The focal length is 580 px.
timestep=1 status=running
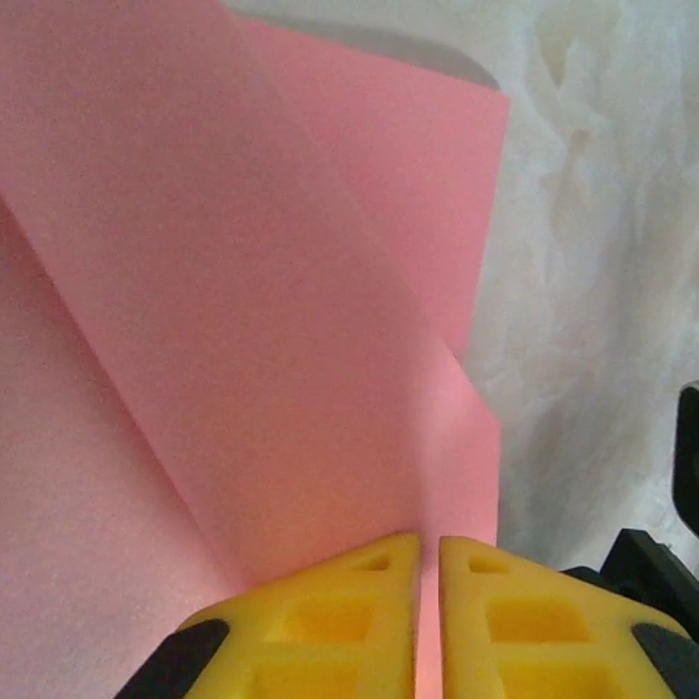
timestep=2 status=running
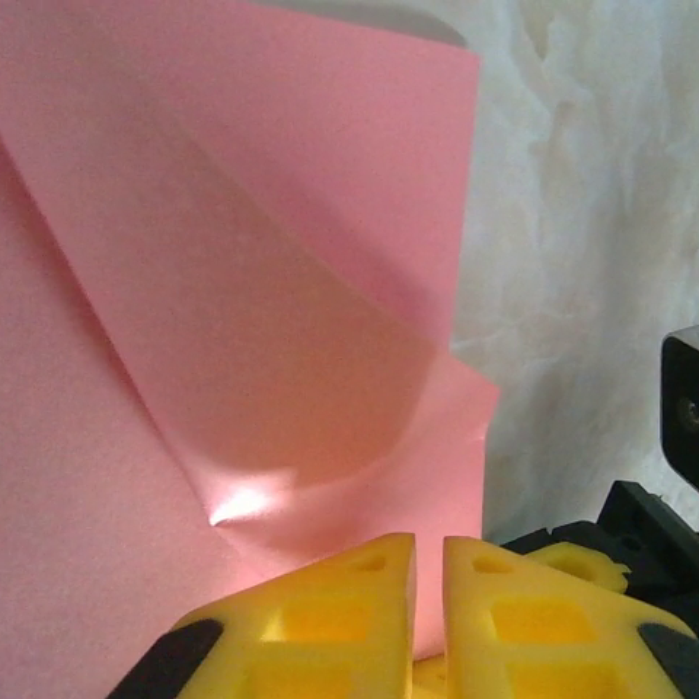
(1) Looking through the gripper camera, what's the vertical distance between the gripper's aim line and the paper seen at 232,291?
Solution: Up by 0.047 m.
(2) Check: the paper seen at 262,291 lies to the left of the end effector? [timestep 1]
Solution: Yep.
